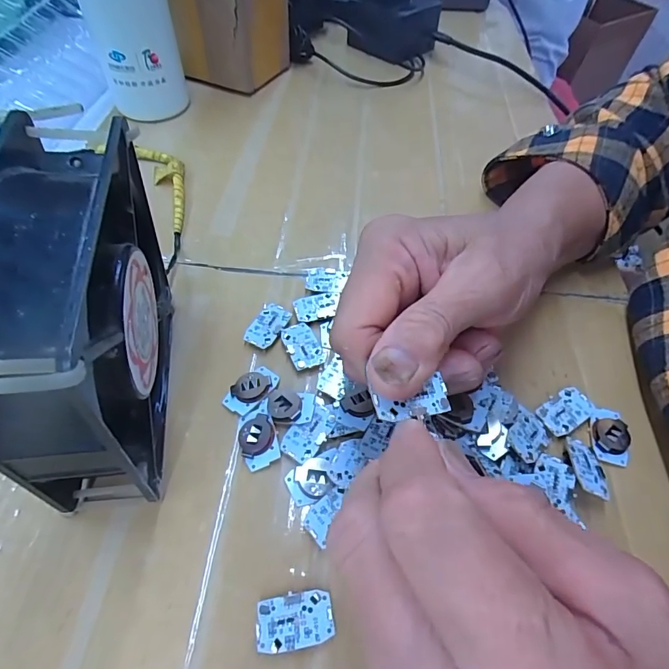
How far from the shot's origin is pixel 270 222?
1.003ft

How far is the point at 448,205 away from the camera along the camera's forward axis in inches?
12.73

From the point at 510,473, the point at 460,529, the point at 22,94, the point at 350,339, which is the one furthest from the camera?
the point at 22,94

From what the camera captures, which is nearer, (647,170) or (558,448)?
(558,448)

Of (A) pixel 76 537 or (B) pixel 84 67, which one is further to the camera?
(B) pixel 84 67

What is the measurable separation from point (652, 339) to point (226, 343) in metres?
0.236

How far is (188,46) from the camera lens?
15.24 inches

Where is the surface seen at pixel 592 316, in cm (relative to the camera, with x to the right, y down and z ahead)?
(16.3, -1.2, 26.8)

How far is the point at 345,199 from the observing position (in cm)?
32.8

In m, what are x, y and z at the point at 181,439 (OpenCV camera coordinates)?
(-0.076, 0.053, 0.213)

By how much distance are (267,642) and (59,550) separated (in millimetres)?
97

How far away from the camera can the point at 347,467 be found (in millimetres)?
196

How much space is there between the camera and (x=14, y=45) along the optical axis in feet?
1.218

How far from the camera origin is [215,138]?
1.211ft

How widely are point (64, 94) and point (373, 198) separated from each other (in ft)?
0.959

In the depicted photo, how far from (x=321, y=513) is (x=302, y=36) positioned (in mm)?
454

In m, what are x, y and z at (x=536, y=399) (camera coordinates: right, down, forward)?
(0.110, 0.036, 0.232)

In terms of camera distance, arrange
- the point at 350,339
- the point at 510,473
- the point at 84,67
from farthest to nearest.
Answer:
the point at 84,67
the point at 510,473
the point at 350,339

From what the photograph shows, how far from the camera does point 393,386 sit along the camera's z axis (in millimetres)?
147

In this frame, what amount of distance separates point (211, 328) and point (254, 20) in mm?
283

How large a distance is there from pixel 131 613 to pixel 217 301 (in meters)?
0.162

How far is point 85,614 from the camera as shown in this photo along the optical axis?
6.64 inches

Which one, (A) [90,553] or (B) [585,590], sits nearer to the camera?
(B) [585,590]
